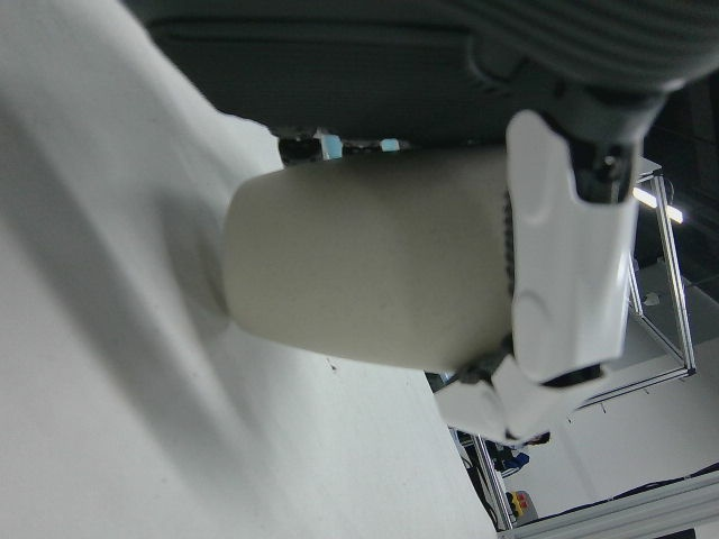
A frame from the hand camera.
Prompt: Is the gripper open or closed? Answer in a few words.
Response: Partly closed around an object

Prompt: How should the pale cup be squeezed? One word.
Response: Gently

Prompt: Looking at this photo, is the point at (338,119) farther from the camera than the cup @ (360,271)? Format: JSON
Response: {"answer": false}

Prompt: Tell me the distance from the viewpoint to the point at (60,353). Report lengths in centimetres. Format: JSON
Response: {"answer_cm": 10}

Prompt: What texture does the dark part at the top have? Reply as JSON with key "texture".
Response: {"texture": "ribbed"}

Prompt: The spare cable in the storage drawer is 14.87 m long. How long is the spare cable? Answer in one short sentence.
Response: The spare cable is 14.87 m long.

